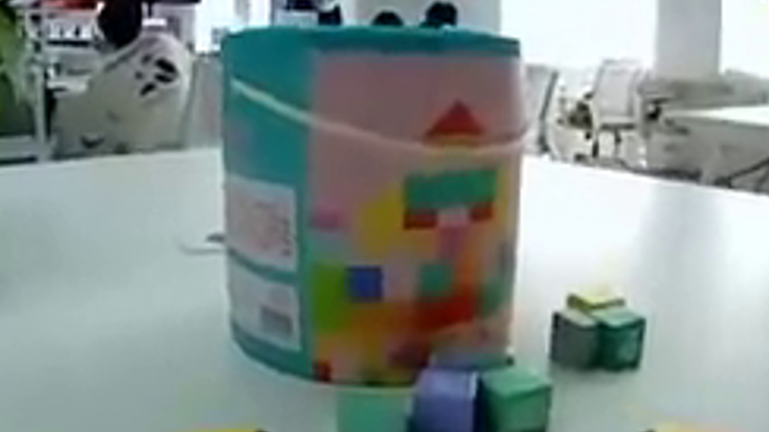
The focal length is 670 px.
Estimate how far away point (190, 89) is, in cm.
254.9
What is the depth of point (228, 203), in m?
0.390
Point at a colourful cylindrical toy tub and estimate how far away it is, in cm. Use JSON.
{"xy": [370, 197], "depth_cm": 35.0}
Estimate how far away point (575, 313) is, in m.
0.417
